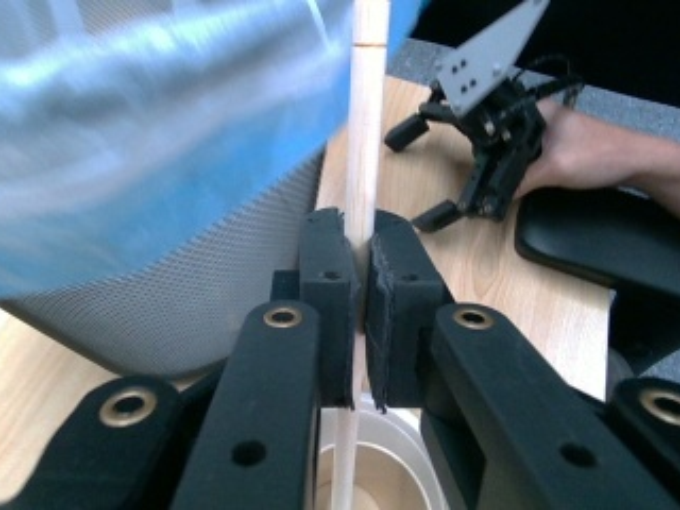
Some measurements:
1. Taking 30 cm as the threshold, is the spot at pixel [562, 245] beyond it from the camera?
Yes.
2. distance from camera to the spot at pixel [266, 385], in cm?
Roughly 6.1 cm.
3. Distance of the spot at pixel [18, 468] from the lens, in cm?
It's 28.5 cm away.
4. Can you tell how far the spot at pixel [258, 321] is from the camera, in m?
I'd estimate 0.075 m.
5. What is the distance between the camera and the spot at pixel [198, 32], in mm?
Estimated at 95 mm.
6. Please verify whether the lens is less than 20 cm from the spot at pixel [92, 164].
Yes.
